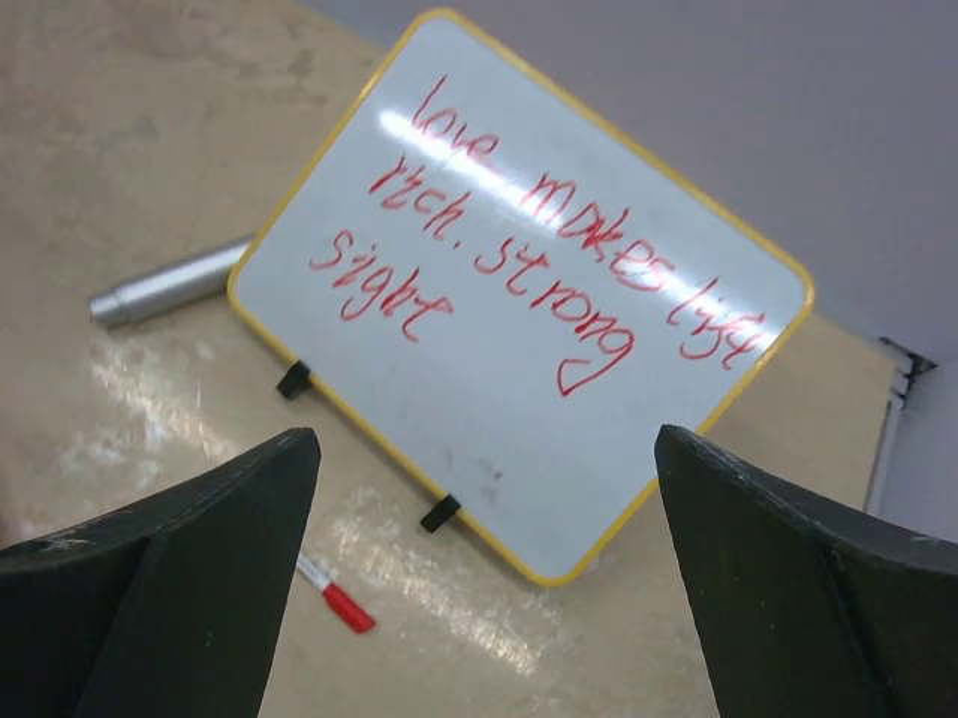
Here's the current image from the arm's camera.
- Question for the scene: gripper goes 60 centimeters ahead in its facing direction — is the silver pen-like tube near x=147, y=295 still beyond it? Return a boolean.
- false
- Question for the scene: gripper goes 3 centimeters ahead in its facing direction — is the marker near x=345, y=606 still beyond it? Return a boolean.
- true
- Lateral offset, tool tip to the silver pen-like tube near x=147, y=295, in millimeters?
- 263 millimeters left
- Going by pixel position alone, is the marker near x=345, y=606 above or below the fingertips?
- below
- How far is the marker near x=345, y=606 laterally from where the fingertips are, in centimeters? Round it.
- 10 centimeters left
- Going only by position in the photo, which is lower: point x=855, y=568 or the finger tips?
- point x=855, y=568
